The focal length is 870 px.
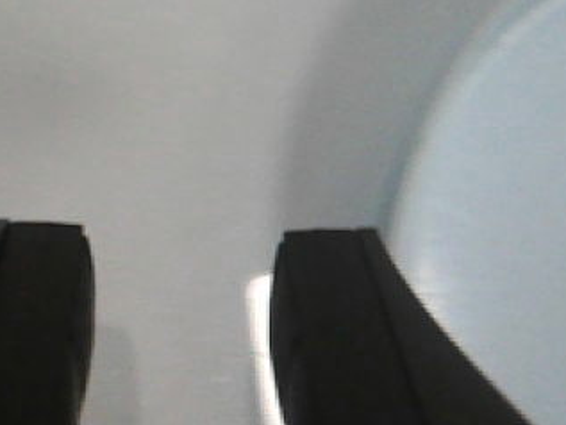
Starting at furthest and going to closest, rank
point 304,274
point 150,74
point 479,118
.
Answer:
point 479,118
point 150,74
point 304,274

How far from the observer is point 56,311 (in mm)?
95

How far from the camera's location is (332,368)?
90 millimetres

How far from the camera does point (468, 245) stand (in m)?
0.206

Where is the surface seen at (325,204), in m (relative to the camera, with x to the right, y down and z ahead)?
(0.009, -0.002, 0.194)

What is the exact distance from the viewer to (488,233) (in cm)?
20.8

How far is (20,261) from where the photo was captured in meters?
0.104

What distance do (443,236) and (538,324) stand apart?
3.2cm

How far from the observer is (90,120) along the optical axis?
0.174 meters

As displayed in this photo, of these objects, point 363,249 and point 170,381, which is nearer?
point 363,249

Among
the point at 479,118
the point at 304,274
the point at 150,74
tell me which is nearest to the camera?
the point at 304,274

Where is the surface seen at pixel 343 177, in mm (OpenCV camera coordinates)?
(13, -8, 194)

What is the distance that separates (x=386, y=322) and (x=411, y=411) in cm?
1.5

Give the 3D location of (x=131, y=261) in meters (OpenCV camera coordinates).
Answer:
(-0.031, 0.010, 0.182)

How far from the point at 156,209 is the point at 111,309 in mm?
22

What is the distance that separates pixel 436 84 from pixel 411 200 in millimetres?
26

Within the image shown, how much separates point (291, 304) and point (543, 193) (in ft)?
0.410

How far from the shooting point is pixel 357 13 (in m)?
0.189

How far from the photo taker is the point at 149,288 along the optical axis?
18.4 centimetres

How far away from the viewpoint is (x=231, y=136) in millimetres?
184

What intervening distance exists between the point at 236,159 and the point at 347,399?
0.104m

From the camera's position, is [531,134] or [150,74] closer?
[150,74]

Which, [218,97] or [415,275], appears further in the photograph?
[415,275]
